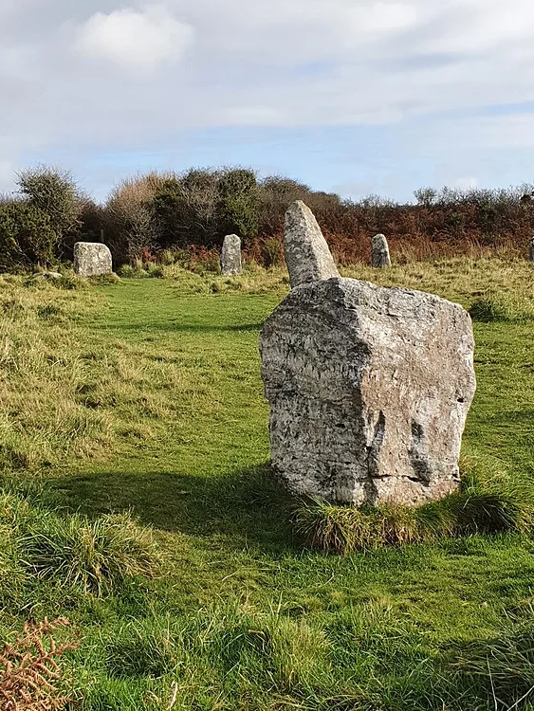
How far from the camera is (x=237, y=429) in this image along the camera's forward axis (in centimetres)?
890

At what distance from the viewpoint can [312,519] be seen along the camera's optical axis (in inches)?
231

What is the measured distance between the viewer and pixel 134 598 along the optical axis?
5088 mm

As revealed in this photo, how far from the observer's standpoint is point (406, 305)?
20.4 ft

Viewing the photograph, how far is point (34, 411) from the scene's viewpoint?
891cm

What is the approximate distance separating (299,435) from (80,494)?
209 centimetres

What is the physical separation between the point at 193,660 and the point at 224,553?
1.62 metres

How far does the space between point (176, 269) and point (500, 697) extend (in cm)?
2263

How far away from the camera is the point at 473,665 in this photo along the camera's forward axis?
4011 mm

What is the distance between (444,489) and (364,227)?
1129 inches

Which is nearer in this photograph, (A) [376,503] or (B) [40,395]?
(A) [376,503]

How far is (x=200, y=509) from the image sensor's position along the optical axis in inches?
256

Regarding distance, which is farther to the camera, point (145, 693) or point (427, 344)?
point (427, 344)

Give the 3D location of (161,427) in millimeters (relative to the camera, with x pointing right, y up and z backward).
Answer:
(-1234, -838, -9034)

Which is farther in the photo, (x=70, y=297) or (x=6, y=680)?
(x=70, y=297)

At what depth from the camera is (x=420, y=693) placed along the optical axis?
152 inches

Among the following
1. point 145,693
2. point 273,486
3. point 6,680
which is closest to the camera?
point 6,680

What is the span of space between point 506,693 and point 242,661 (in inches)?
53.2

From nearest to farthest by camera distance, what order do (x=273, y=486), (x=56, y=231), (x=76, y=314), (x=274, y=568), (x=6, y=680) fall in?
(x=6, y=680) < (x=274, y=568) < (x=273, y=486) < (x=76, y=314) < (x=56, y=231)

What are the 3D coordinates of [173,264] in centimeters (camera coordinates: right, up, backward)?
(-347, 338, -2833)

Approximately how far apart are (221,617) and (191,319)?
12005 mm

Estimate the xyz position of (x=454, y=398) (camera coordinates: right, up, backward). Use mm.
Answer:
(1557, -357, -6357)

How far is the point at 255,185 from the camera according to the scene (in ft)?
117
